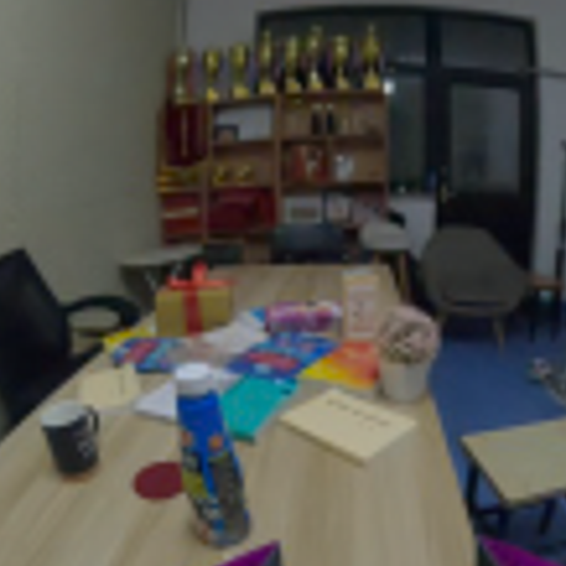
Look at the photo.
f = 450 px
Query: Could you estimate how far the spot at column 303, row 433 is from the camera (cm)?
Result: 70.3
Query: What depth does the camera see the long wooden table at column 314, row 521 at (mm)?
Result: 495
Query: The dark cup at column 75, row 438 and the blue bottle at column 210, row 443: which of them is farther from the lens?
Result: dark cup
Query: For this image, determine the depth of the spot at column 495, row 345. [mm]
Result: 2957
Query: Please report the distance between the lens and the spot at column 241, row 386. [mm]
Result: 853
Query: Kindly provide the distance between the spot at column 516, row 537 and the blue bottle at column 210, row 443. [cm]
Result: 138.1
